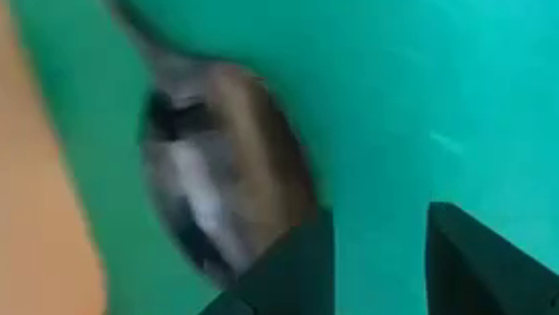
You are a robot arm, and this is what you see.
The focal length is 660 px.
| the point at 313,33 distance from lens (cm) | 17.0 |
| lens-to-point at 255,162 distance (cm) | 16.2 |
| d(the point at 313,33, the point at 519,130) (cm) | 6.0 |
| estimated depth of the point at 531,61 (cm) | 16.6 |
